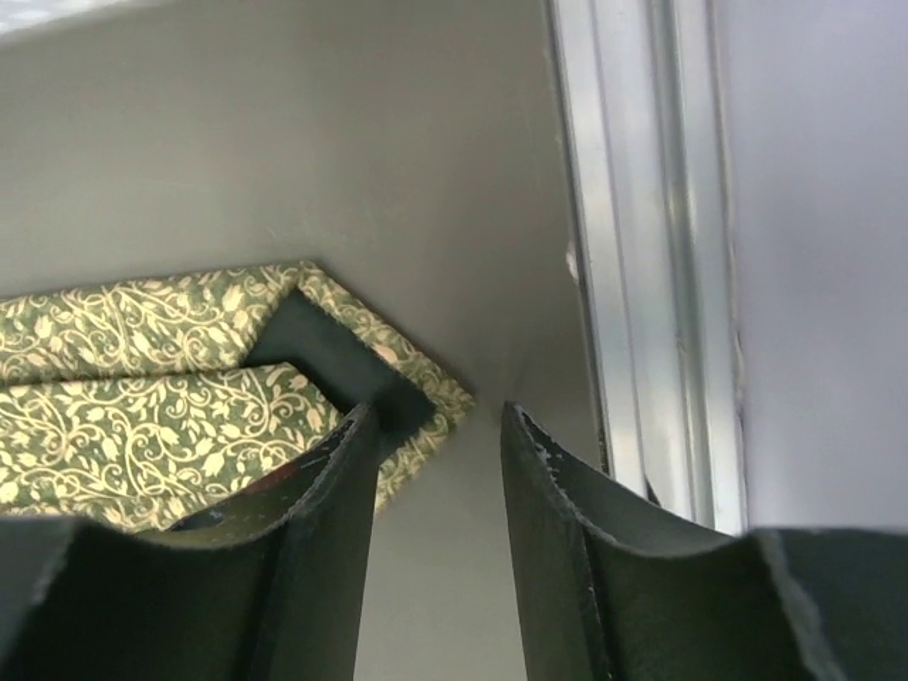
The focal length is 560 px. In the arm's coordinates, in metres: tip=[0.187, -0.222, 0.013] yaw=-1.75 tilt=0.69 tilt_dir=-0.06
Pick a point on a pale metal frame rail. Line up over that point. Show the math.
Pale metal frame rail: pixel (663, 205)
Going straight down, the gripper lands at: (440, 420)
Offset right in the image: about 0.067 m
Offset up in the image: about 0.059 m
Image right, in the arm's axes = (cos(yaw), sin(yaw)) = (cos(-1.75), sin(-1.75)) = (-0.178, -0.984)
Image up, in the arm's axes = (-sin(yaw), cos(yaw)) = (0.984, -0.178)
Move = offset right * image right + offset up * image up = 0.067 * (-0.178, -0.984) + 0.059 * (0.984, -0.178) = (0.046, -0.076) m
Target = tip + move = (0.187, -0.222) + (0.046, -0.076) = (0.233, -0.298) m
Distance to move = sqrt(0.046^2 + (-0.076)^2) = 0.089 m
Lined up already (within 0.02 m)? 0.089 >= 0.02, so no
